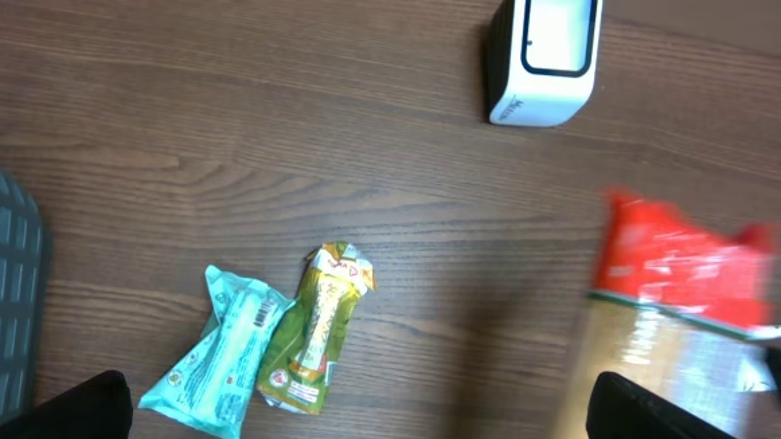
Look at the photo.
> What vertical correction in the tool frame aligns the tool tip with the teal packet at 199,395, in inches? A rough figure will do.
7 inches down
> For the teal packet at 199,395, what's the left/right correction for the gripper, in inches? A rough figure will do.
5 inches to the left
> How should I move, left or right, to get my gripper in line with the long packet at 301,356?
Left
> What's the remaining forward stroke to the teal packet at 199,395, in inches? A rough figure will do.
7 inches
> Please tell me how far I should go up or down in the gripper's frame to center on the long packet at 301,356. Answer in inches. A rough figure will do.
6 inches down
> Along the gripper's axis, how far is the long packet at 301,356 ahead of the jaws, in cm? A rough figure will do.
20 centimeters
